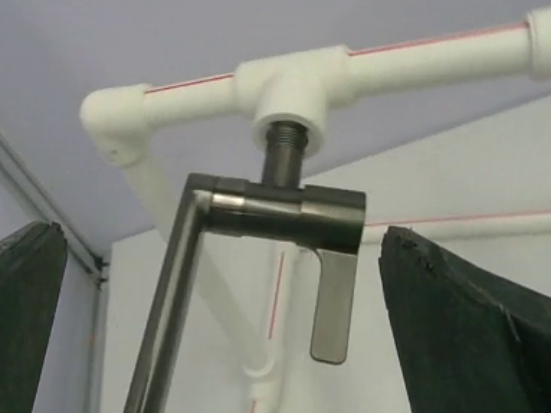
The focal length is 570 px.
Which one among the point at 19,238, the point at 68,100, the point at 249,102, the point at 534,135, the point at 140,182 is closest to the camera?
the point at 19,238

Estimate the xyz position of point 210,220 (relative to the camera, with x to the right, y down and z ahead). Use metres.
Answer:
(-0.028, 0.006, 0.245)

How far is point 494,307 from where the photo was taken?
0.311 ft

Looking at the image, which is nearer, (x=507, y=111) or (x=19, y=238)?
(x=19, y=238)

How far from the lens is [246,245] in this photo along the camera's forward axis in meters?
0.757

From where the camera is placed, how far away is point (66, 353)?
2.391ft

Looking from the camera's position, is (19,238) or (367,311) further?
(367,311)

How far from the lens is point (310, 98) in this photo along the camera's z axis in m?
0.276

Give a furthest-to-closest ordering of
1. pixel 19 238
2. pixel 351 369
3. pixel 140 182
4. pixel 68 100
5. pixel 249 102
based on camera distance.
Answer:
pixel 68 100
pixel 351 369
pixel 140 182
pixel 249 102
pixel 19 238

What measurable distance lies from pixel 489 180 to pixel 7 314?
68.5 cm

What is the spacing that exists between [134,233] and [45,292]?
28.34 inches

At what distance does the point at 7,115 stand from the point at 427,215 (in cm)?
52.7

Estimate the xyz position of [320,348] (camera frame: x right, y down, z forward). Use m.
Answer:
(0.018, 0.060, 0.244)

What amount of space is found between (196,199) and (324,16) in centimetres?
47.0

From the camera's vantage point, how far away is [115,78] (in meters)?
0.655

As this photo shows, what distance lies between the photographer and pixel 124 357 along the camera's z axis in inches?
27.31

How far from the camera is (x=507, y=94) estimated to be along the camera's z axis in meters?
0.786

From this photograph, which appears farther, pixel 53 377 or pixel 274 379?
pixel 53 377

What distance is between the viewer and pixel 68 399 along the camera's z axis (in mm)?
682

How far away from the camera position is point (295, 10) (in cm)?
64.0

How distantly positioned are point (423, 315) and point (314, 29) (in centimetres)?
58.7

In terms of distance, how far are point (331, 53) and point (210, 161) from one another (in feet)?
1.616

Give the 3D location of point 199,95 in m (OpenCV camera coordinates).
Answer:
(-0.043, -0.063, 0.315)
